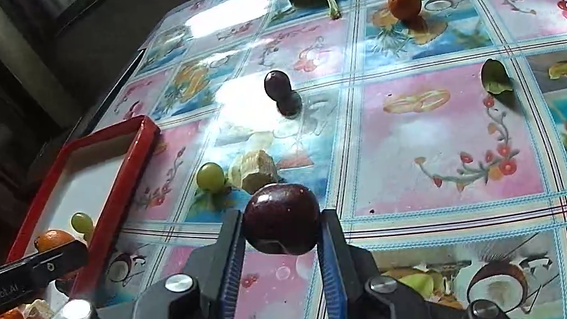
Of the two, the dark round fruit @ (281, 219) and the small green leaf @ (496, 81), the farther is the small green leaf.
